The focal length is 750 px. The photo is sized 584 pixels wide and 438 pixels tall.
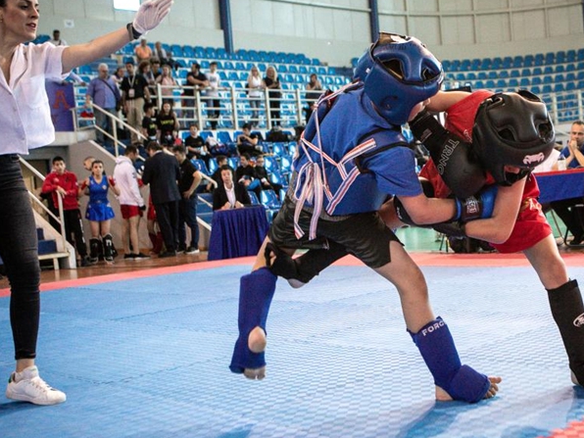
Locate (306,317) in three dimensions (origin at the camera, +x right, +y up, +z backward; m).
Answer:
(0.09, -0.64, -4.85)

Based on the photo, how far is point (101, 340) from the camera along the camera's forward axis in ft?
15.0

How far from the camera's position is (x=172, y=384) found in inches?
130

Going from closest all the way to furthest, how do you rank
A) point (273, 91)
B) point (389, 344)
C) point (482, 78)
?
point (389, 344) → point (273, 91) → point (482, 78)

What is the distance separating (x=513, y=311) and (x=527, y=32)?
24.0 m

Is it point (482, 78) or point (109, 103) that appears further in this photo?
point (482, 78)

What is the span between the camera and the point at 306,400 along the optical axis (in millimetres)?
2860

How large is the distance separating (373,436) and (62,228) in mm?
9709

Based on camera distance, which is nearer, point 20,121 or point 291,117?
point 20,121

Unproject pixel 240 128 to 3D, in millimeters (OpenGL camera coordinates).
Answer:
(-1175, 2066, -17162)

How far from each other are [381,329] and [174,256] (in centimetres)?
808

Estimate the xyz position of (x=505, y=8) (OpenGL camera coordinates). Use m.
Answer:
(7.59, 7.51, -26.22)

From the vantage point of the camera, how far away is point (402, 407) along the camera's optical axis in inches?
105

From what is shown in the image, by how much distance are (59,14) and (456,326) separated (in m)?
17.1

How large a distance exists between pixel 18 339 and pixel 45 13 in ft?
55.8

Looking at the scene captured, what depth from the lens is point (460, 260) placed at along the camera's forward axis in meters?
8.10

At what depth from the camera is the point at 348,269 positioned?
7.96 metres

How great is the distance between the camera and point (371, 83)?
97.2 inches

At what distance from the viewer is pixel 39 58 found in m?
3.29

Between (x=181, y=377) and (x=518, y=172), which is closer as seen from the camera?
(x=518, y=172)

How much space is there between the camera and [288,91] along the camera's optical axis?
16810mm

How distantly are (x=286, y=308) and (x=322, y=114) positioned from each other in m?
2.80

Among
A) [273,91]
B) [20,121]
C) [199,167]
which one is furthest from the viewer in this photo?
[273,91]
